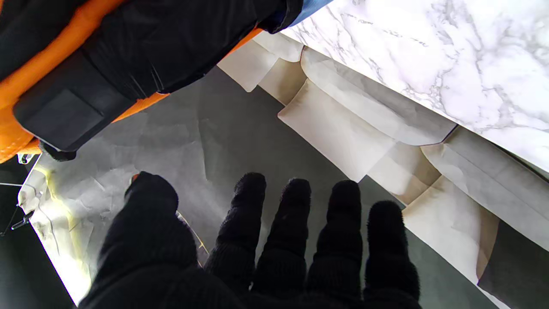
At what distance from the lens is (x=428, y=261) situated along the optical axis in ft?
1.763

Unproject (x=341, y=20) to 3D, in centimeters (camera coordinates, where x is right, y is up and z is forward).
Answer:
(10.2, 20.2, 32.8)

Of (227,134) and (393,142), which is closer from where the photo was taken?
(393,142)

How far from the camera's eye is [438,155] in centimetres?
54.4

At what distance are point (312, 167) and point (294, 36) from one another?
1.085 feet

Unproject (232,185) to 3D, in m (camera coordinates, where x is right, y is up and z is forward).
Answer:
(-0.109, -0.063, 0.695)

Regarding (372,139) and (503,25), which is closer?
(503,25)

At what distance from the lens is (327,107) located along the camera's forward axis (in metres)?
0.671

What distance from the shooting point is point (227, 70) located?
0.779 m

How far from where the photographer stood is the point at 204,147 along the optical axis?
0.740 metres

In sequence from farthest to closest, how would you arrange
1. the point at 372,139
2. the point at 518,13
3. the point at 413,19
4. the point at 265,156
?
the point at 265,156
the point at 372,139
the point at 413,19
the point at 518,13

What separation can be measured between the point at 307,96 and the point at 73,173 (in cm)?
95.6

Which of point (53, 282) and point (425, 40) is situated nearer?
point (425, 40)

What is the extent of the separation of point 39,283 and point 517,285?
3782mm

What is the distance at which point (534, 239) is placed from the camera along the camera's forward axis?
47.2cm

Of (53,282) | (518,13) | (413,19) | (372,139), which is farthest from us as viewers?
(53,282)

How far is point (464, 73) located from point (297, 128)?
0.453 meters

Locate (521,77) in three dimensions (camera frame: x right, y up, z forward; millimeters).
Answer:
(234, 81, 212)

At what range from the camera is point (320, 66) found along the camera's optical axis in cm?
67.9

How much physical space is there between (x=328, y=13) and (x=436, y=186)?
1.498ft

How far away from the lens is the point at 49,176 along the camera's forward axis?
986mm

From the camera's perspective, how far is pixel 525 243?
1.569ft

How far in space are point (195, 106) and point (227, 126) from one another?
0.141m
